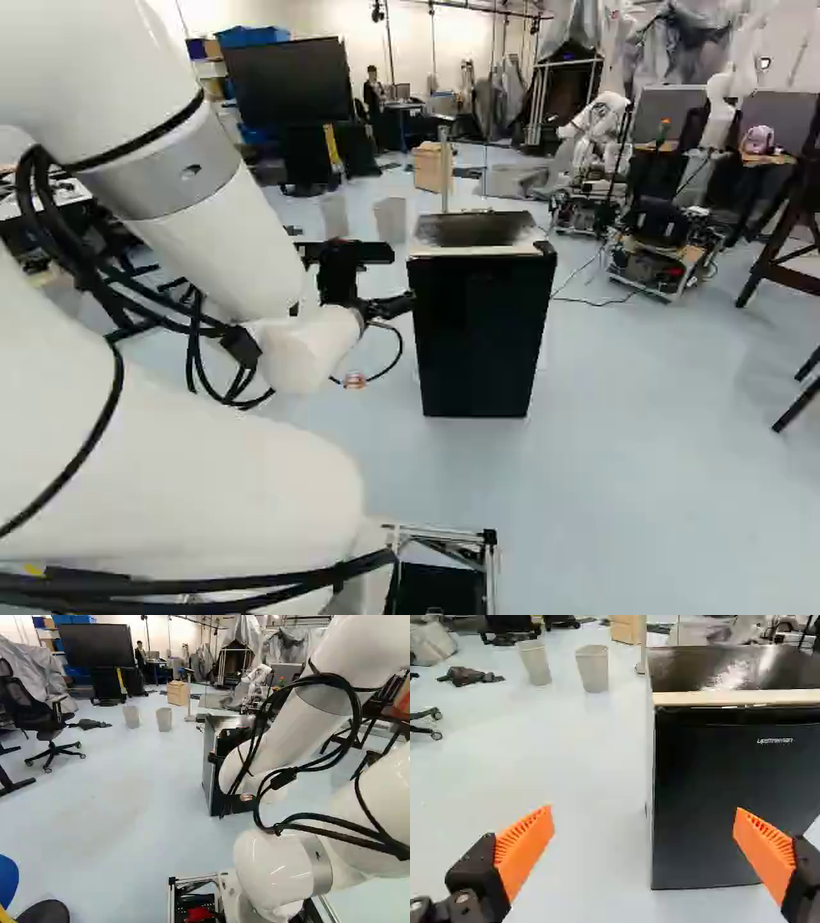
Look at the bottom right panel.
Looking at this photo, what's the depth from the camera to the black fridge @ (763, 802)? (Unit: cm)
52.1 centimeters.
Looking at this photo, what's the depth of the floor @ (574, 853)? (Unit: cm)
103.7 centimeters.
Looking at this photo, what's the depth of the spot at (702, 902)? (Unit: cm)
82.5 centimeters.
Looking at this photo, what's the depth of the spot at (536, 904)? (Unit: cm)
90.0 centimeters.
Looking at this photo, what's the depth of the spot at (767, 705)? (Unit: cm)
38.8 centimeters.
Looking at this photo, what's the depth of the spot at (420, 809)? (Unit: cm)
135.7 centimeters.
